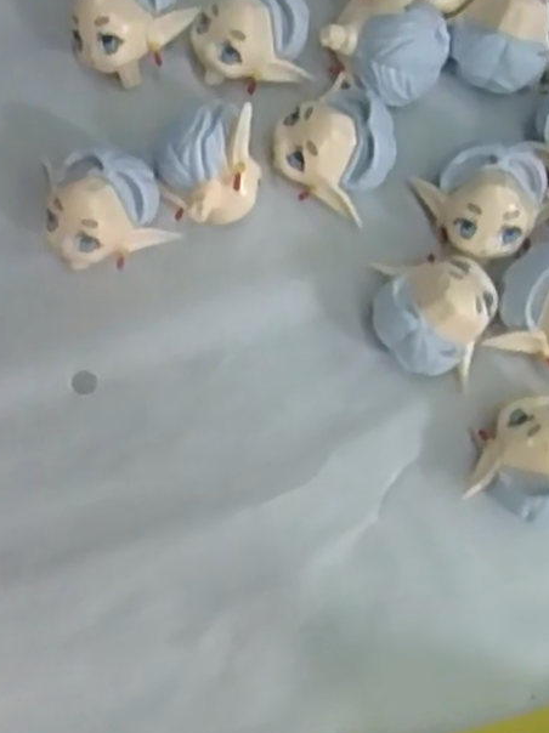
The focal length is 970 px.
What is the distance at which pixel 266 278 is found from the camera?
23.6 cm

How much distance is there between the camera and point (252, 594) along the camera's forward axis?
0.23m

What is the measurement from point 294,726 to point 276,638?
20 millimetres

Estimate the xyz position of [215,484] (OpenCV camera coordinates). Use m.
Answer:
(-0.014, 0.028, 0.229)

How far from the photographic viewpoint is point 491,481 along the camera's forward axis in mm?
221

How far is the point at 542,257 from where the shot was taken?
22.1 cm

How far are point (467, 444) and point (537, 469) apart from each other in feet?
0.07

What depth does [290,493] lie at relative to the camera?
0.23 metres

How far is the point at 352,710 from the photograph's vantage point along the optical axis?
224 mm

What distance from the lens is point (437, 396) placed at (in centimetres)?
23.3

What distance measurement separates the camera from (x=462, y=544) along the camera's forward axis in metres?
0.23

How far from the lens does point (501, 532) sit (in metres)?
0.23

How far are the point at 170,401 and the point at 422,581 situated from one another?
0.07 m

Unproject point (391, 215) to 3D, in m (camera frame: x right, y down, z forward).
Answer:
(0.029, -0.038, 0.238)

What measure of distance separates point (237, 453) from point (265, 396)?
0.050 feet

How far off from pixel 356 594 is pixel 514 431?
52 mm

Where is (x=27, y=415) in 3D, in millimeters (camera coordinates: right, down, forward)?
(-59, 12, 229)

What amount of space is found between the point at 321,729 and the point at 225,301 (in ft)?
0.33

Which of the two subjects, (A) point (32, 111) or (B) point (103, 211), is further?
(A) point (32, 111)
